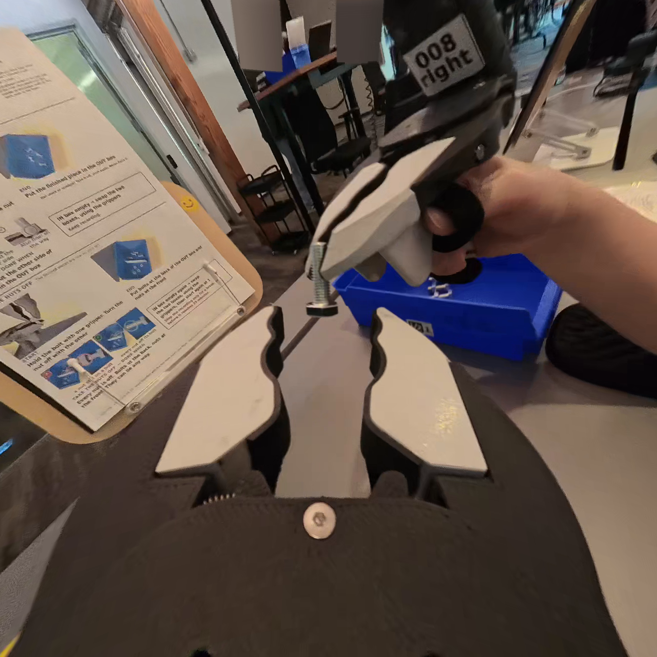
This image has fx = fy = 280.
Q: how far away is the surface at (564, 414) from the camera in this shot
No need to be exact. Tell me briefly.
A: Maybe 30 cm.
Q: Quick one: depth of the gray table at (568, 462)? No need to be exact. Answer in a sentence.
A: That's 27 cm.
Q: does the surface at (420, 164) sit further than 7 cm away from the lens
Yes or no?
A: Yes
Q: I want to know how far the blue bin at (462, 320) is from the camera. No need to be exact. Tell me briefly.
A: Roughly 35 cm from the viewpoint.
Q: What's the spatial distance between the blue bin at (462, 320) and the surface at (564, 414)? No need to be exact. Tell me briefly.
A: Estimated: 14 cm.
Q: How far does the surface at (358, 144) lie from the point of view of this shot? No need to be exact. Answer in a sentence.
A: Its depth is about 264 cm.
